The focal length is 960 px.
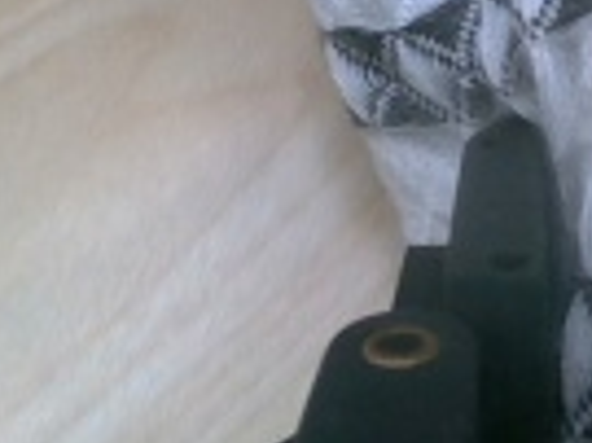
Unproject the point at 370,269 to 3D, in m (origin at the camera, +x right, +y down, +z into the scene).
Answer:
(0.011, 0.007, 0.134)

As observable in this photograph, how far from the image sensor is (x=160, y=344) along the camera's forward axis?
0.435ft

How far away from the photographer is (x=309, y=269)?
0.440 ft

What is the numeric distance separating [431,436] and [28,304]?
0.284 ft

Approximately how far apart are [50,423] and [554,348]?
0.254ft

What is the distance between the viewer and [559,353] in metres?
0.07

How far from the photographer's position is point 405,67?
0.299ft

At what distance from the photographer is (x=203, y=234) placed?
0.14 m

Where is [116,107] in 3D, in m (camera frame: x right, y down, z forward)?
(-0.024, -0.016, 0.141)

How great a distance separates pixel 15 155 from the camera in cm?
14.0

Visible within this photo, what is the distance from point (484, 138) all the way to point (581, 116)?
1.1 cm

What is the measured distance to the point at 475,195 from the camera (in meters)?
0.08

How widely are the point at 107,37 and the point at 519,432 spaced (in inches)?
3.69

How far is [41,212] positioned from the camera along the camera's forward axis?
5.42 inches

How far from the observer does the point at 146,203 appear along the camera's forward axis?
0.450 ft

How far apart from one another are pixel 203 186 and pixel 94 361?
2.6cm

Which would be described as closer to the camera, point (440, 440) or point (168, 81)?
point (440, 440)

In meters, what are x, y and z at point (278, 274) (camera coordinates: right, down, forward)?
(-0.002, 0.007, 0.134)
